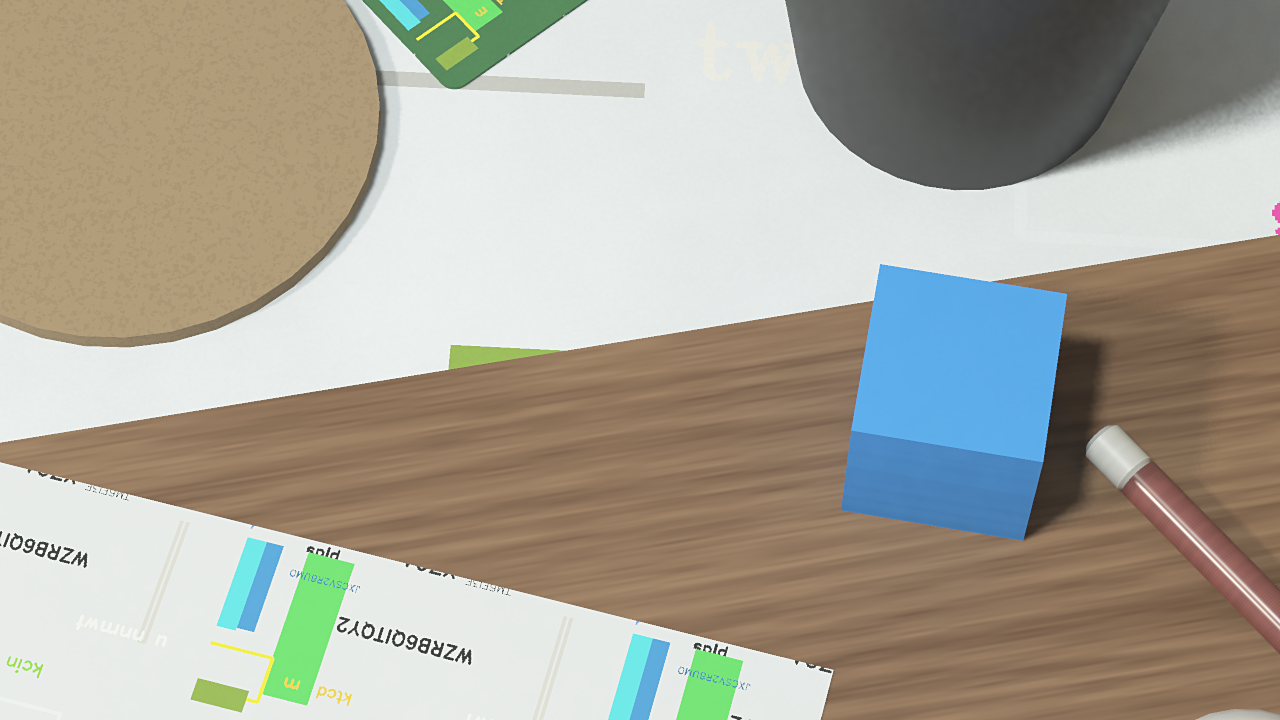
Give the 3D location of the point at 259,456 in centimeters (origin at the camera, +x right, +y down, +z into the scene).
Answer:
(-6.8, 1.7, 58.5)

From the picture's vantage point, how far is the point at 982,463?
553mm

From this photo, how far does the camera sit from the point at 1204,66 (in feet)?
2.04

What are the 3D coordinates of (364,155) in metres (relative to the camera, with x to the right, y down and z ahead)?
(-0.052, -0.038, 0.610)

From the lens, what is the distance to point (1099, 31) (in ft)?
1.81

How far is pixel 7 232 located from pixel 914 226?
6.64 inches

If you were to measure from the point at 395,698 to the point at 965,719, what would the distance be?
99 millimetres

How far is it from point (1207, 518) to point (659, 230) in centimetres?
11.5

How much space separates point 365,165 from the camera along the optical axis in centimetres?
60.9

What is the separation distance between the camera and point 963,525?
0.58m

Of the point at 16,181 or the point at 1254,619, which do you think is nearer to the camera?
the point at 1254,619

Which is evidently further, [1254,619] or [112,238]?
[112,238]

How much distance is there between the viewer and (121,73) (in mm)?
618

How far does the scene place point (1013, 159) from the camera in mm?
599

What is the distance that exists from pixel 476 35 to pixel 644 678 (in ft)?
0.45

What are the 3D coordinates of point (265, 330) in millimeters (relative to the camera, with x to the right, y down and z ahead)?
(-69, -5, 598)

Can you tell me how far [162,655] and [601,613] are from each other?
7.7 centimetres

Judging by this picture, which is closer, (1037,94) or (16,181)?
(1037,94)

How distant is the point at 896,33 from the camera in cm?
55.4

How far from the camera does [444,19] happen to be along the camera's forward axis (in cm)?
62.7

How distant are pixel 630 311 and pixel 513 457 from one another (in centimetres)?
3.7
